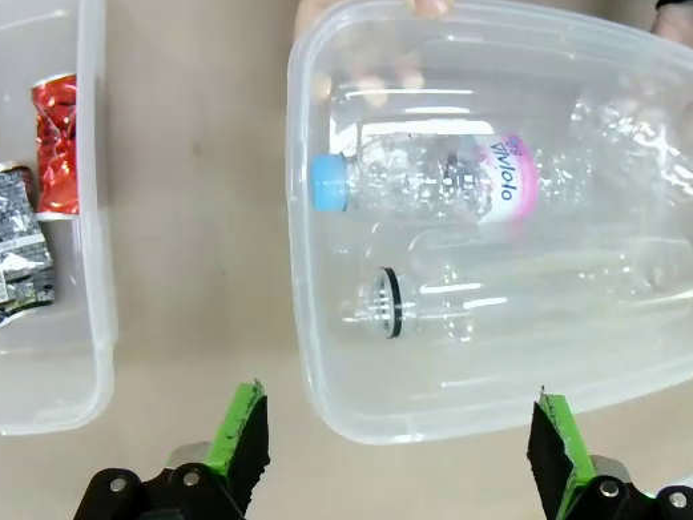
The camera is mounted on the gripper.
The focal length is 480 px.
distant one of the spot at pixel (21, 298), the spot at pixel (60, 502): spot at pixel (60, 502)
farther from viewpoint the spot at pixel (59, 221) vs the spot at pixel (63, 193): spot at pixel (59, 221)
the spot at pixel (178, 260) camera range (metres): 0.341
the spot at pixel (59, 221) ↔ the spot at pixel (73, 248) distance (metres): 0.023
